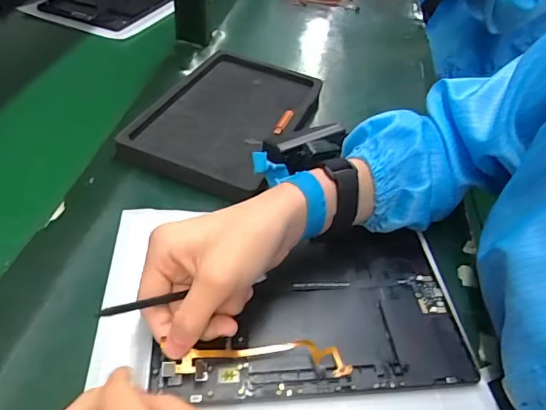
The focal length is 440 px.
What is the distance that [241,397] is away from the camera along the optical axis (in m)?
0.296

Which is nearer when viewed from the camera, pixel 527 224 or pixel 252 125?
pixel 527 224

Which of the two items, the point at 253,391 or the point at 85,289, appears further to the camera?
the point at 85,289

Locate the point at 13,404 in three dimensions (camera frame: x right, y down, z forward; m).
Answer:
(-0.162, 0.125, 0.275)

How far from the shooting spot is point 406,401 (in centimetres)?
30.5

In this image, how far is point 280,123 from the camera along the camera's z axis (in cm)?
49.8

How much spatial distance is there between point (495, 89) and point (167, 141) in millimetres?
313

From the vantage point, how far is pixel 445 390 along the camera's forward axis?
313 mm

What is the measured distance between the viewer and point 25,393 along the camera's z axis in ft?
0.917

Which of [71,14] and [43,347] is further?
[71,14]

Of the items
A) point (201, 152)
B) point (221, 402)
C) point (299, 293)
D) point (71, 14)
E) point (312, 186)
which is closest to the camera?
point (221, 402)

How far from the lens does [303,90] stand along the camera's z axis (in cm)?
56.7

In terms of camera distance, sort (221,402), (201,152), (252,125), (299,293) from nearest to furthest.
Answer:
1. (221,402)
2. (299,293)
3. (201,152)
4. (252,125)

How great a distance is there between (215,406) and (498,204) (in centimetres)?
26.8

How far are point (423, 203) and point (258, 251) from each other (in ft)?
0.508

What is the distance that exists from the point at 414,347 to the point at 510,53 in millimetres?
870

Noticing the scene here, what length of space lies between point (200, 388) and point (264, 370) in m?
0.046

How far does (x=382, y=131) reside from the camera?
36.8 centimetres

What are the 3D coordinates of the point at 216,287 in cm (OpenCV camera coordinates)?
(-3.5, 5.2, 27.4)

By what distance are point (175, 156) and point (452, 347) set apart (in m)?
0.302

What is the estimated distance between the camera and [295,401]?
0.971 feet

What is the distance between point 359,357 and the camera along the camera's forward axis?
32.8 centimetres

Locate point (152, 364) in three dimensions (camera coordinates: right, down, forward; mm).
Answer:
(-83, 110, 304)
